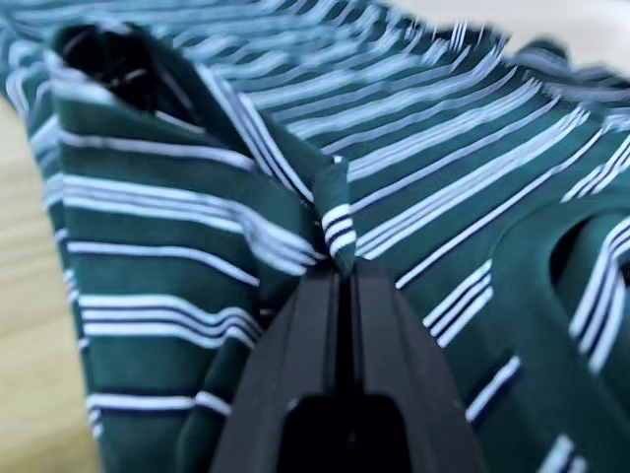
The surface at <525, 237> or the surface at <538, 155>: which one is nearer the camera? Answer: the surface at <525, 237>
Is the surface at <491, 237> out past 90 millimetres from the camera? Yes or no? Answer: yes
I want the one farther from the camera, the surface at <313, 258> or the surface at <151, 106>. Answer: the surface at <151, 106>
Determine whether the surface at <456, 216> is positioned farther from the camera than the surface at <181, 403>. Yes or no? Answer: yes
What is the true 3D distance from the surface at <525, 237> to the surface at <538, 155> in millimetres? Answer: ~72 millimetres
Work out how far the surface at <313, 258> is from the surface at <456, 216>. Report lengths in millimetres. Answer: ~76 millimetres
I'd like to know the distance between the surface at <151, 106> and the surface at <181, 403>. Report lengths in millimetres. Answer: ~113 millimetres
